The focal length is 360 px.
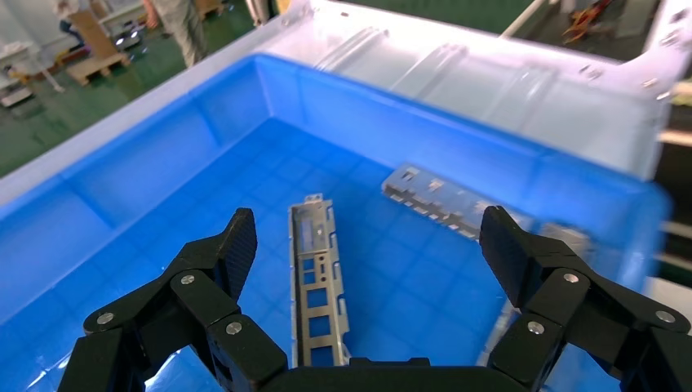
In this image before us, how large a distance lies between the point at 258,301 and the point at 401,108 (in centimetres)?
18.4

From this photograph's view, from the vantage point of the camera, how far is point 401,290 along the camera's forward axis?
251 mm

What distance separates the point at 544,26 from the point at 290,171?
1.22 metres

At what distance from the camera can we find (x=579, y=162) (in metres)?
0.23

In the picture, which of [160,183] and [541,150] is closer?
[541,150]

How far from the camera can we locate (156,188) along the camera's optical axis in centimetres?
31.9

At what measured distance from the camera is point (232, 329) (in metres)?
0.09

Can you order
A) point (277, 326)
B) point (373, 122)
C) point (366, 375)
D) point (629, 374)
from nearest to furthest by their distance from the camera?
point (366, 375) → point (629, 374) → point (277, 326) → point (373, 122)

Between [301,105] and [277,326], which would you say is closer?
[277,326]

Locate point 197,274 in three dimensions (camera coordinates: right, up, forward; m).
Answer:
(-0.045, -0.023, 0.108)

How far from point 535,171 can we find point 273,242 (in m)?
0.20

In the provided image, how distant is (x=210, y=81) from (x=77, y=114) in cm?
281.8

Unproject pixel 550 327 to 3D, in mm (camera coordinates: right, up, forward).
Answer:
(48, -30, 83)

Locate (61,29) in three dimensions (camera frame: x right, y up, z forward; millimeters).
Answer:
(-2378, 1422, 2935)

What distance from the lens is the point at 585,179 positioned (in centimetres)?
22.7

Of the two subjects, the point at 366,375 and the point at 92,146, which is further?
the point at 92,146

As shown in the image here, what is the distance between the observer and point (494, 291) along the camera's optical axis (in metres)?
0.24

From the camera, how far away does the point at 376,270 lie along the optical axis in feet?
0.86

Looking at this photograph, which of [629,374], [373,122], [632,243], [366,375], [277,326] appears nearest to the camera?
[366,375]

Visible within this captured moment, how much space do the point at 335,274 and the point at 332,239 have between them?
0.03 metres

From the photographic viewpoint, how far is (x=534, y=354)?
0.08m

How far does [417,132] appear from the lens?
289 millimetres

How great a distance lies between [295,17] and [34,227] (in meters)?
0.47
